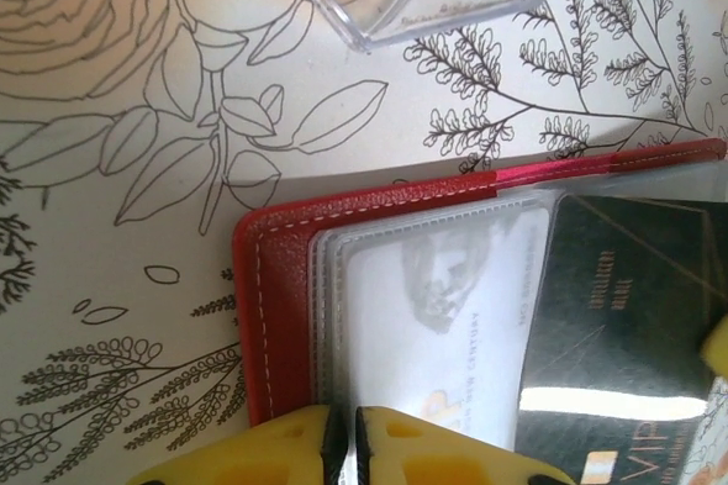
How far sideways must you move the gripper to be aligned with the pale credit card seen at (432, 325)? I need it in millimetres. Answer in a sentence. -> The TCP must translate sideways to align with the pale credit card seen at (432, 325), by 17 mm to the right.
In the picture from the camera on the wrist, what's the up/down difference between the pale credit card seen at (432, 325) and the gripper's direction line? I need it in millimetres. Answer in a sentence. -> Viewed through the wrist-mounted camera, the pale credit card seen at (432, 325) is displaced vertically from the gripper's boresight by 16 mm up.
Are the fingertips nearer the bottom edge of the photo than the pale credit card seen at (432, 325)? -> Yes.
